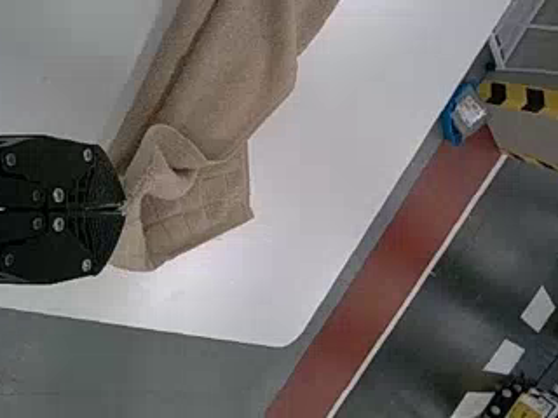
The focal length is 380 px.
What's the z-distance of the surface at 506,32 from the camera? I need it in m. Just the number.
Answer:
2.03
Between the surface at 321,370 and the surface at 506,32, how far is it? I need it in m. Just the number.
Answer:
2.26
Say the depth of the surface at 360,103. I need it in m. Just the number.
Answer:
0.50
